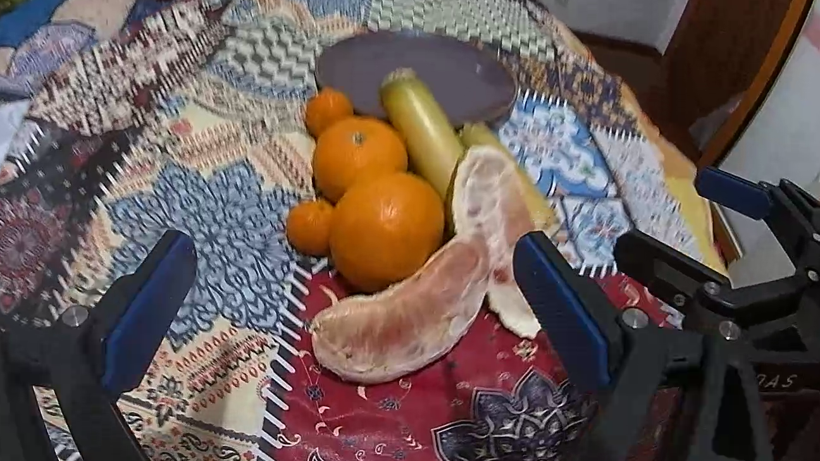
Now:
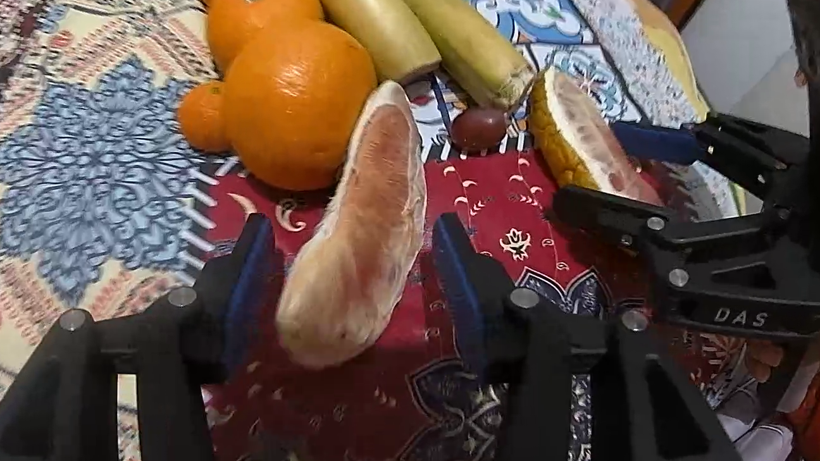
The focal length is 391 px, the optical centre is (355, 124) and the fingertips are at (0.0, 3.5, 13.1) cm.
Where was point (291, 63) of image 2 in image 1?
[391, 205]
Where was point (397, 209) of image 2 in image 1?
[439, 311]
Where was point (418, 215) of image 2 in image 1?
[456, 324]
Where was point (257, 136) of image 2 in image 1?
[357, 253]
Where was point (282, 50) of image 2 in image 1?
[384, 194]
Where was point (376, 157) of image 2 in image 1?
[441, 273]
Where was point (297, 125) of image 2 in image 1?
[388, 250]
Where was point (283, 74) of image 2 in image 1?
[384, 212]
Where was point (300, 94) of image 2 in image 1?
[394, 229]
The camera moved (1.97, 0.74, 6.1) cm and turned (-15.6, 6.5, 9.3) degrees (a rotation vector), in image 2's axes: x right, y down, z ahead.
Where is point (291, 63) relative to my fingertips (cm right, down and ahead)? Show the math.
In image 1: (391, 205)
Lens distortion: small
Without the rotation = (391, 205) rotated by (15.6, -6.5, -9.3) degrees = (350, 94)
Shift in x = 350 − 291 = 59 px
Pixels from centre = 350 − 355 = -5 px
Depth = (focal length × move right − pixels from centre × move ahead) / shift = (391 × 1.97 − (-5) × 6.1) / 59 = (770.27 − (-30.5)) / 59 = 800.77 / 59 = 13.6 cm
Right of the camera = (x − centre x) × depth / focal length = (291 − 355) × 13.6 / 391 = -2.2 cm
Down from the camera = (y − centre y) × depth / focal length = (63 − 124) × 13.6 / 391 = -2.1 cm
Offset = (right, down, depth) − fingertips = (-2.2, -2.1, 13.6) − (0.0, 3.5, 13.1) = (-2.2, -5.6, 0.5) cm
Between the fingers? no
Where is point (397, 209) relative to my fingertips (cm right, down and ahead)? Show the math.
In image 1: (439, 311)
Lens distortion: too large to triangulate
Depth ≈ 13.0 cm
Right of the camera = (x − centre x) × depth / focal length = (397 − 355) × 13.0 / 391 = 1.4 cm
Down from the camera = (y − centre y) × depth / focal length = (209 − 124) × 13.0 / 391 = 2.8 cm
Offset = (right, down, depth) − fingertips = (1.4, 2.8, 13.0) − (0.0, 3.5, 13.1) = (1.4, -0.7, -0.1) cm
Between the fingers? yes
